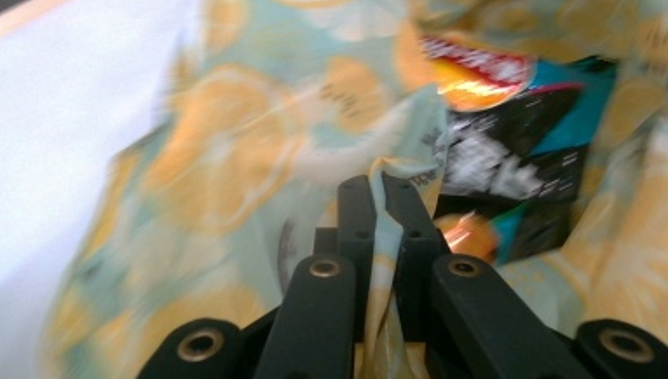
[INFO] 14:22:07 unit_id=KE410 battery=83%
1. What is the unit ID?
KE410
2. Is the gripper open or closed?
The gripper is closed, pinching some of the printed material.
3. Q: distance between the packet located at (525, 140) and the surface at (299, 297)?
Looks like 132 millimeters.
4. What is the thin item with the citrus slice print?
A plastic bag
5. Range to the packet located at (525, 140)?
About 155 millimeters.
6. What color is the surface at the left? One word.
White
